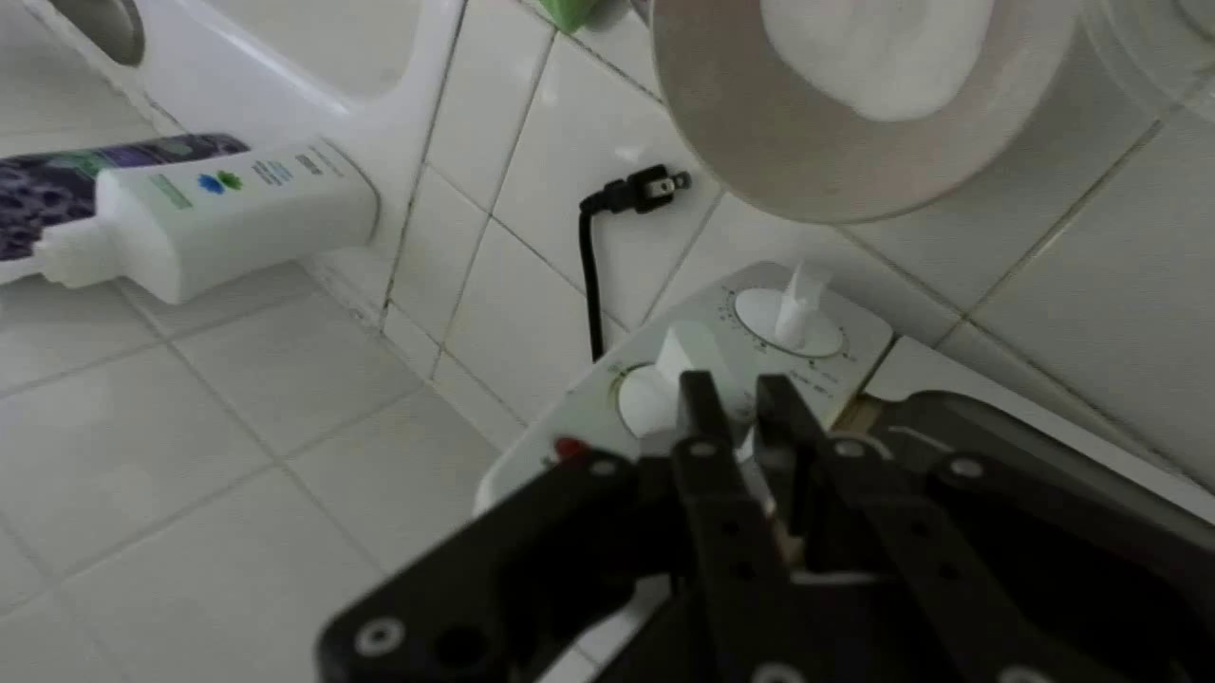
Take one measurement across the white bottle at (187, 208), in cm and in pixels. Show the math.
Physical size ≈ 7.1 cm
Endpoints: (181, 164), (200, 292)
Size in pixels = sqrt((200 - 181)^2 + (292 - 164)^2) = 129 px
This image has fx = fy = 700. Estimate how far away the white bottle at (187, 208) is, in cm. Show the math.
Depth = focal length * physical size / size in pixels = 700 * 7.1 / 129 = 38.5 cm
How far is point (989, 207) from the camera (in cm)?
25.6
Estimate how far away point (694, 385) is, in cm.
16.0
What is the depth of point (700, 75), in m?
0.25
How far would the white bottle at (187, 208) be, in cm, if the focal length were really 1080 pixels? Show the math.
Depth = focal length * physical size / size in pixels = 1080 * 7.1 / 129 = 59.4 cm
